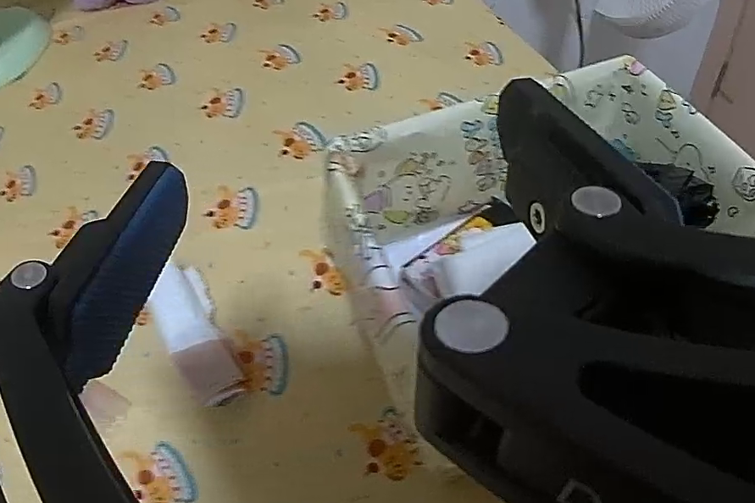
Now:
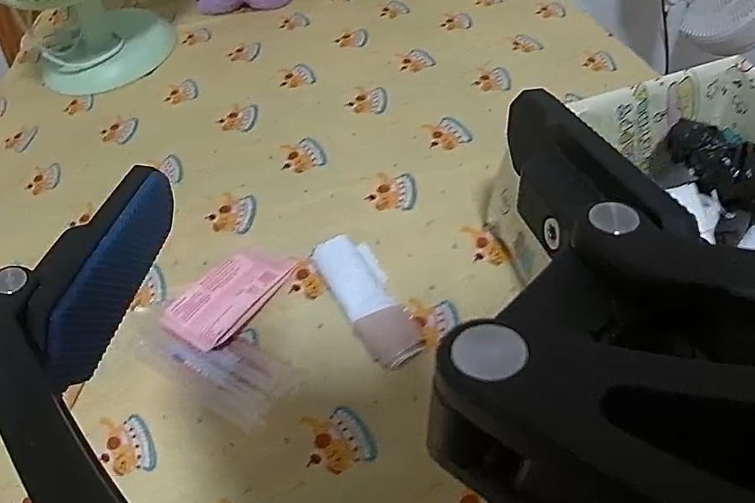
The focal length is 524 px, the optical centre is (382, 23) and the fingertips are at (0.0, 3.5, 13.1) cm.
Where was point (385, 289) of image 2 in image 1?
[210, 319]
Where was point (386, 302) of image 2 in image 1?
[209, 335]
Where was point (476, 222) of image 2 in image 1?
[318, 244]
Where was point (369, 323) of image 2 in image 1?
[186, 359]
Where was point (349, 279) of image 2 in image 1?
[170, 309]
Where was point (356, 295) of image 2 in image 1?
[176, 327]
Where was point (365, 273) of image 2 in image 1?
[189, 302]
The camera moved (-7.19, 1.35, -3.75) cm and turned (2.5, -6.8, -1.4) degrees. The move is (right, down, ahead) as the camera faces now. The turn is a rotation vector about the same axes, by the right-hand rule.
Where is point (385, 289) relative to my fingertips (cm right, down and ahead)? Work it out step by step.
In image 1: (210, 319)
Lens distortion: too large to triangulate
Depth ≈ 28.4 cm
Right of the camera ≈ 0.2 cm
Down from the camera ≈ 15.9 cm
Offset = (right, down, depth) − fingertips = (0.2, 15.9, 28.4) − (0.0, 3.5, 13.1) = (0.2, 12.4, 15.3) cm
Between the fingers? no
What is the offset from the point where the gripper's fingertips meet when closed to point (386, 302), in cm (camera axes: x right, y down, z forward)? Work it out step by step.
In image 1: (209, 335)
Lens distortion: too large to triangulate
Depth ≈ 26.9 cm
Right of the camera ≈ 0.2 cm
Down from the camera ≈ 16.0 cm
Offset = (right, down, depth) − fingertips = (0.2, 16.0, 26.9) − (0.0, 3.5, 13.1) = (0.2, 12.5, 13.8) cm
Between the fingers? no
